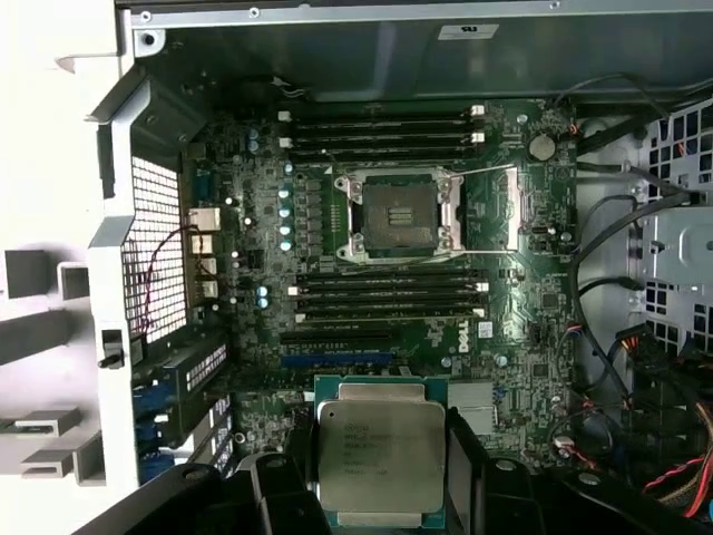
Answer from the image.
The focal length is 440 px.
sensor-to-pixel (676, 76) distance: 30.7 cm.
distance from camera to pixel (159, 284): 27.3 cm.
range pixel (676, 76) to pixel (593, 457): 29.4 cm.
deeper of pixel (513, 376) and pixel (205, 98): Pixel (513, 376).
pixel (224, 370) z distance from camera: 34.0 cm.
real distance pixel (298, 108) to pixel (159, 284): 16.9 cm.
